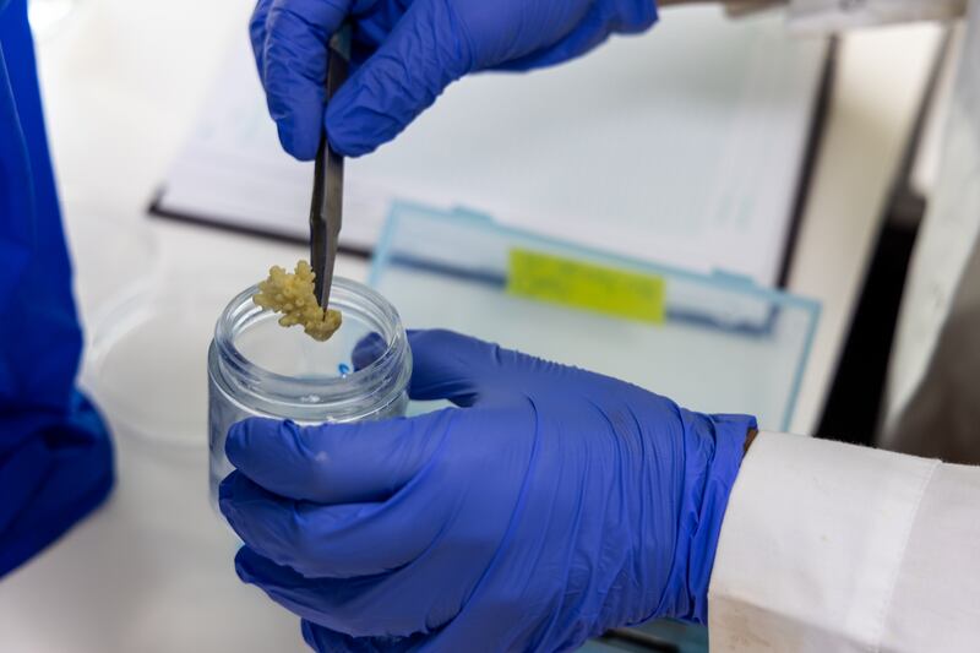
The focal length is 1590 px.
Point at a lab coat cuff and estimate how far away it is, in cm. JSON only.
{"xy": [811, 545], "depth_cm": 48.1}
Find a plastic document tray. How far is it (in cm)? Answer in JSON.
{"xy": [599, 311], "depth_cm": 65.2}
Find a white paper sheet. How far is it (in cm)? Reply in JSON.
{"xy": [561, 151], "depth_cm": 72.2}
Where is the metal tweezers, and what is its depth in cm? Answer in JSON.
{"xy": [327, 180], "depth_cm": 51.9}
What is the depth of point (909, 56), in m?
0.80
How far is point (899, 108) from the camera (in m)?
0.76
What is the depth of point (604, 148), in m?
0.73
